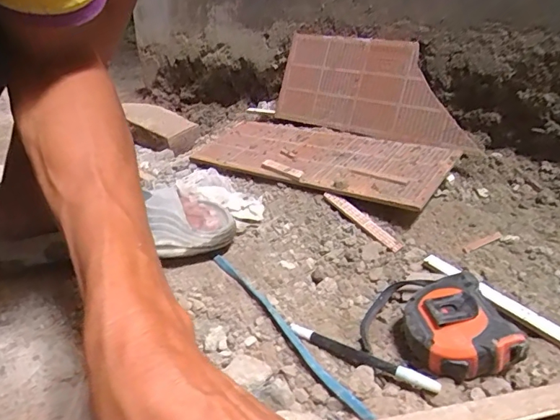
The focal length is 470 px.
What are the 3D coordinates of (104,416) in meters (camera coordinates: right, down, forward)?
(-0.074, 0.088, 0.197)

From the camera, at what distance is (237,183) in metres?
0.720

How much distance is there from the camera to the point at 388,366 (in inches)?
15.82

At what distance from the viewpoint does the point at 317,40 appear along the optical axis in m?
0.847

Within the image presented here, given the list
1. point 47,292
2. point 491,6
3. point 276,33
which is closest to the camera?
point 47,292

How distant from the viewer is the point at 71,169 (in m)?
0.300

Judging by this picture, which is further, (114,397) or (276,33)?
(276,33)

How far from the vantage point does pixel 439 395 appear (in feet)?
1.266

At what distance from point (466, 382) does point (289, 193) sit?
34.9 centimetres

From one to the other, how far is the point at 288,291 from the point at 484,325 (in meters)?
0.204

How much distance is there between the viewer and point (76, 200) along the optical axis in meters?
0.286

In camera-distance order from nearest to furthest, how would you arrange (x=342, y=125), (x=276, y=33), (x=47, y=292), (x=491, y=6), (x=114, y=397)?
(x=114, y=397) < (x=47, y=292) < (x=491, y=6) < (x=342, y=125) < (x=276, y=33)

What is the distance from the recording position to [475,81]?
0.707m

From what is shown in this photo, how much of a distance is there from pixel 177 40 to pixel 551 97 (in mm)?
794

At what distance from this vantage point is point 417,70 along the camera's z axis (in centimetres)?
73.5

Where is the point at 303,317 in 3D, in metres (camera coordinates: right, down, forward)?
(0.024, 0.111, 0.481)

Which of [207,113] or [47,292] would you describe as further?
[207,113]

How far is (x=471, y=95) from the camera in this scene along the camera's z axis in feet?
2.377

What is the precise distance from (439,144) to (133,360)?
604 millimetres

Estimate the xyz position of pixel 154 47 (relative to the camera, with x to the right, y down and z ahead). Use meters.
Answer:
(-0.307, -0.399, 1.141)

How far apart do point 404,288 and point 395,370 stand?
0.355 feet

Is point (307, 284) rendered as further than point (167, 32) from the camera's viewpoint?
No

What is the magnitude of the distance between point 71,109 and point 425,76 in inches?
22.27
